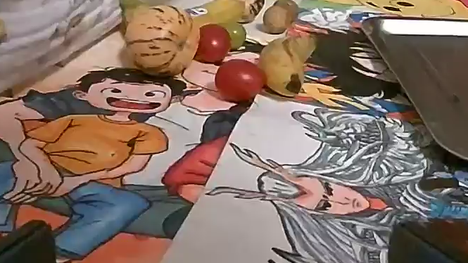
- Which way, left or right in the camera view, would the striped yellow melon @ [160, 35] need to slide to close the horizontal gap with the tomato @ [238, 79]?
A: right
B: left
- A
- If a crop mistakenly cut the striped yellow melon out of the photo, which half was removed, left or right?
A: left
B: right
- A
